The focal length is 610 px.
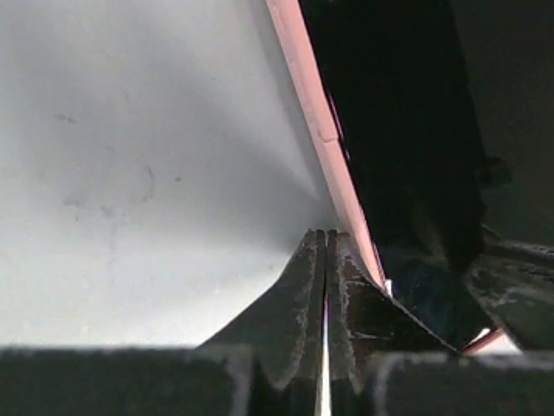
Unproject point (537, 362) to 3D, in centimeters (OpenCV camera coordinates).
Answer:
(1.5, 0.9, 3.4)

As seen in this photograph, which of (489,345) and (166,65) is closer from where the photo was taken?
(166,65)

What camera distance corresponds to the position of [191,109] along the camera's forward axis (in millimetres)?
124

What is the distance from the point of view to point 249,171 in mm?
134

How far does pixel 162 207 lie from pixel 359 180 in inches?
1.68

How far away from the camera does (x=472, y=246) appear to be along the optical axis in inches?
6.05

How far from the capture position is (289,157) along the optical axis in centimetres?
13.6

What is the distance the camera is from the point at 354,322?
0.090 m

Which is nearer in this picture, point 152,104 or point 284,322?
point 284,322

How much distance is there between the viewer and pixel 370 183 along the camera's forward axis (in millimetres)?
135

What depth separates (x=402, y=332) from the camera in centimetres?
8.5

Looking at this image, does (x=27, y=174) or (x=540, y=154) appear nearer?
(x=27, y=174)

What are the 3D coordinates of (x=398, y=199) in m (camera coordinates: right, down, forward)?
(0.028, -0.002, 0.139)

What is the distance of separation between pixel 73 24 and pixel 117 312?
0.205 ft

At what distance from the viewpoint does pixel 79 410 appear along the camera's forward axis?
0.113 feet

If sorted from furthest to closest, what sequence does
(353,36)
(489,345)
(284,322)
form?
(489,345), (353,36), (284,322)

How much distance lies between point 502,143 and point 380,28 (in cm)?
4.7

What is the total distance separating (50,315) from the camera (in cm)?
13.3

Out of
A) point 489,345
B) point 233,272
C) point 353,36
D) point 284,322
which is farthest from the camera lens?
point 489,345

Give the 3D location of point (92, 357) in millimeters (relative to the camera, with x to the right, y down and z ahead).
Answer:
(-11, 8, 36)

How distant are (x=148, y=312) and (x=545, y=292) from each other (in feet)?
0.290

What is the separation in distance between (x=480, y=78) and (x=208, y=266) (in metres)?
0.075

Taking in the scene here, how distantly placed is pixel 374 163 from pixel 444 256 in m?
0.036
